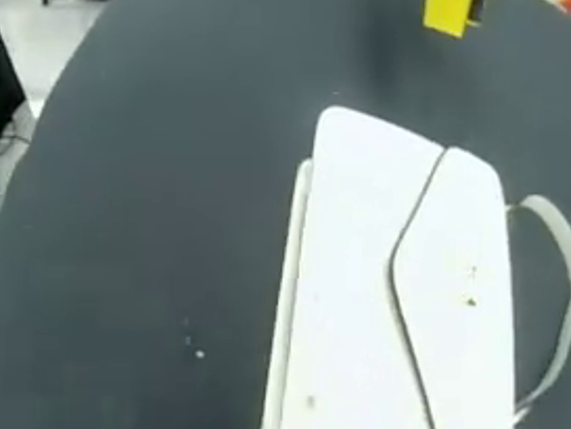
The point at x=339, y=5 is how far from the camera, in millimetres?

The depth is 434 mm.

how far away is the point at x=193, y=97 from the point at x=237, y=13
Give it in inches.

Roughly 5.0 in.

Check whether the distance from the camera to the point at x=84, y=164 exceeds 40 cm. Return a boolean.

false

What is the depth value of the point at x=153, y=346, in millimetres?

It's 238 mm away.

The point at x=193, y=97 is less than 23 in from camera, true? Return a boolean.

true

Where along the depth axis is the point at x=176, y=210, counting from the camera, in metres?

About 0.283 m from the camera.

